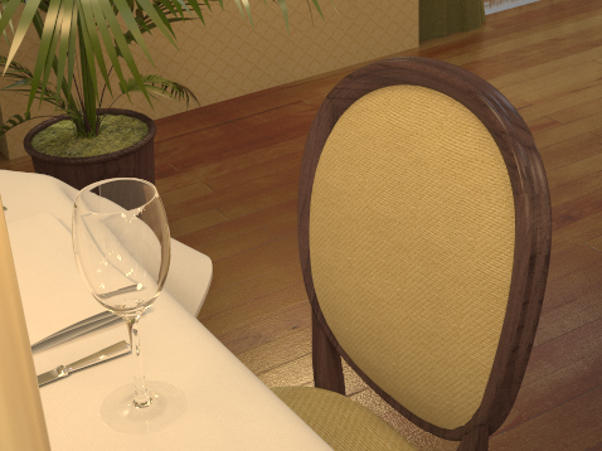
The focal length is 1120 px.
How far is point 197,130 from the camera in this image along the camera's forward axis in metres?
3.65

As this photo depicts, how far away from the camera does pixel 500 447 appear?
7.16 ft

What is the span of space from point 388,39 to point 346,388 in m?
2.11

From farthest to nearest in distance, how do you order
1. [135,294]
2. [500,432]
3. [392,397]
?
1. [500,432]
2. [392,397]
3. [135,294]

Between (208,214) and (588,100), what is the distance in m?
1.40

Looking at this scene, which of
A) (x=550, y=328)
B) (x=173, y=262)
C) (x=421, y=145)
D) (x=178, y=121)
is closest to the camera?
(x=421, y=145)

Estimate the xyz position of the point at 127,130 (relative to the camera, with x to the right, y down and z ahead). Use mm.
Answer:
(-460, -252, 2936)

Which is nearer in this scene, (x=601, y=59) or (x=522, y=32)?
(x=601, y=59)

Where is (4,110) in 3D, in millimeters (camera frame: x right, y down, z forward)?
(-928, -360, 3437)

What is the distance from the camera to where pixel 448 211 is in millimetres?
1294

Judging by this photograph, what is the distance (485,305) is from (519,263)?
3.1 inches

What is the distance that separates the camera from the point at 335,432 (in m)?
1.46

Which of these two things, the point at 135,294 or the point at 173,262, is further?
the point at 173,262

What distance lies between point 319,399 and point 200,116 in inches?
91.6

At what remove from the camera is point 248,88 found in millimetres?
3919

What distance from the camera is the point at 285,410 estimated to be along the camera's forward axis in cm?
108

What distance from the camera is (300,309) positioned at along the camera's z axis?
8.69 ft

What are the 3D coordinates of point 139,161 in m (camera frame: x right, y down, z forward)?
(-0.42, -0.16, 2.86)

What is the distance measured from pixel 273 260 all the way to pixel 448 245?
1.59m

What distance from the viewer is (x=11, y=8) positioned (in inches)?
77.5

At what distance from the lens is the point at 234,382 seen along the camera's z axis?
111 cm

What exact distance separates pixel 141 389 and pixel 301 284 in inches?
66.7

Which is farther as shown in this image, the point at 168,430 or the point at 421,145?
the point at 421,145
